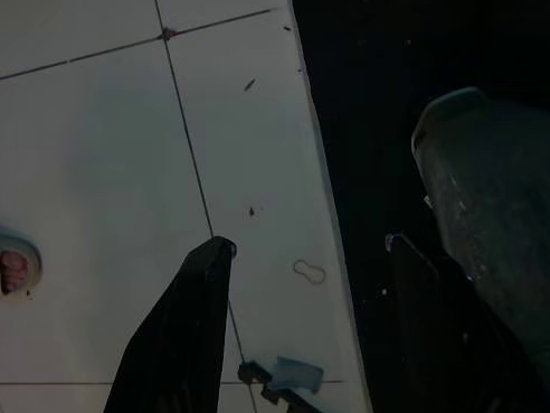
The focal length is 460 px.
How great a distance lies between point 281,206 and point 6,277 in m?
0.45

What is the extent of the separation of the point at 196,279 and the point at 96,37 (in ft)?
2.04

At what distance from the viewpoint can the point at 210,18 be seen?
0.58 metres

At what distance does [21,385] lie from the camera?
0.85m

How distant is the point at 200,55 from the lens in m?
0.60

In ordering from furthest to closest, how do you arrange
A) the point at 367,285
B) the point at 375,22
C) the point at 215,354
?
the point at 367,285
the point at 375,22
the point at 215,354

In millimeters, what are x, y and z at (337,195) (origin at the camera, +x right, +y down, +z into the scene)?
(85, -17, 633)

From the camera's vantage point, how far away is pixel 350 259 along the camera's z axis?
2.174ft

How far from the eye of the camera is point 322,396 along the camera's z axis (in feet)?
2.53

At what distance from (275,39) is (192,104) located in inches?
5.62

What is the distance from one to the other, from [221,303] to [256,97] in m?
0.54

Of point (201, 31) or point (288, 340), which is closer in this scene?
point (201, 31)

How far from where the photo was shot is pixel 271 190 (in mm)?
648

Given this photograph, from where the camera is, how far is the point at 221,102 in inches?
24.33

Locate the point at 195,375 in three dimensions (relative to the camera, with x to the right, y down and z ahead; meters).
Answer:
(-0.013, 0.027, 0.075)

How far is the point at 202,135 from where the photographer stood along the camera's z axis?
25.10 inches

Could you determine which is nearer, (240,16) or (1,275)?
(240,16)

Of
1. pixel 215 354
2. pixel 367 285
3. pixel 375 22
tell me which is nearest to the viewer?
pixel 215 354

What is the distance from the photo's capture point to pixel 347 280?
67.7 centimetres

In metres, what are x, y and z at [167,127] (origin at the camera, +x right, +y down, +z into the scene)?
(-0.152, -0.113, 0.641)

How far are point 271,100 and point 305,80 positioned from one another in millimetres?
53

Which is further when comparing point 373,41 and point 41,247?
point 41,247

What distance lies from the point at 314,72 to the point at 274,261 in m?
0.28
